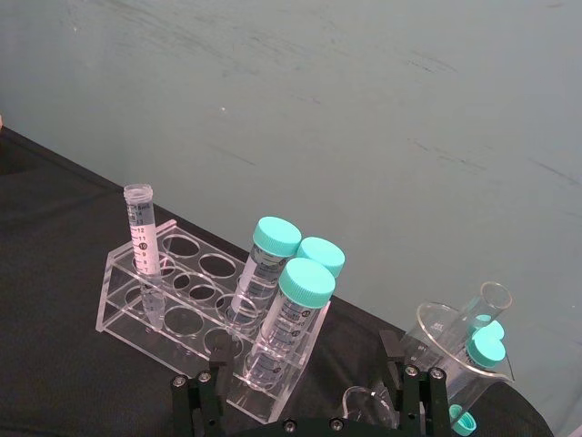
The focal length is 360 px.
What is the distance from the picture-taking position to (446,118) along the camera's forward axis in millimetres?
637

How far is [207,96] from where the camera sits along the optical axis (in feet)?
2.508

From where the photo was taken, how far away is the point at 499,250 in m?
0.687

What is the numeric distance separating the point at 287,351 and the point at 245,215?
2.026 feet

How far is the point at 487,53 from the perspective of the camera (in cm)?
58.5

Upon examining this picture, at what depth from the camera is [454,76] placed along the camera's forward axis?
61.1 cm

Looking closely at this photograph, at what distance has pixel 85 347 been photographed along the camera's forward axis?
26.8 centimetres

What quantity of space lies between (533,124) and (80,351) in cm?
70.6

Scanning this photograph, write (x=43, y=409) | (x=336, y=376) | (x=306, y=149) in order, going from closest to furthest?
(x=43, y=409) < (x=336, y=376) < (x=306, y=149)

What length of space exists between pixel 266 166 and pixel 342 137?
0.176 m

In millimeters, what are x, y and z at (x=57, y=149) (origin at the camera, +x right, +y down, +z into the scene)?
(-604, -181, 924)

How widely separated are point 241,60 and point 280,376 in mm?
639

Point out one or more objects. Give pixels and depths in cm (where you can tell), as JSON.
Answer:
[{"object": "glass cup", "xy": [464, 346]}, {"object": "test tube", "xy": [144, 250], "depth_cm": 25.0}]

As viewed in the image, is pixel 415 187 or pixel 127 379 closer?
pixel 127 379

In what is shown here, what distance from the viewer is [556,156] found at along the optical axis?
0.602m

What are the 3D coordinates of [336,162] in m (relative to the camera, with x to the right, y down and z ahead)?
(0.097, -0.116, 0.734)

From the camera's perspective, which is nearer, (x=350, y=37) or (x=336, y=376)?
(x=336, y=376)

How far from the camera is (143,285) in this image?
0.859 feet
